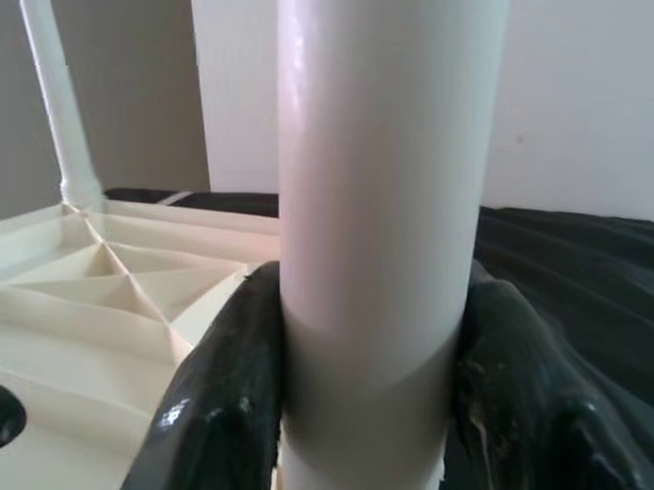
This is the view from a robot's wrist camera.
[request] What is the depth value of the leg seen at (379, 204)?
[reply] Approximately 5.9 cm.
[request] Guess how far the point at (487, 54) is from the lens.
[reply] 6.0 cm or so.
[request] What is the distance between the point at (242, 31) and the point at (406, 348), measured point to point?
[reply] About 61.4 cm apart.
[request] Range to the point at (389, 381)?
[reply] Roughly 6.7 cm from the viewpoint.
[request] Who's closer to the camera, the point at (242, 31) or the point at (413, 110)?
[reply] Pretty sure it's the point at (413, 110).
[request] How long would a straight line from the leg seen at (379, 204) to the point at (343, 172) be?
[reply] Somewhere around 0.7 cm.
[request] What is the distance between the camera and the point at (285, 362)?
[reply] The point at (285, 362) sits about 7.3 cm away.
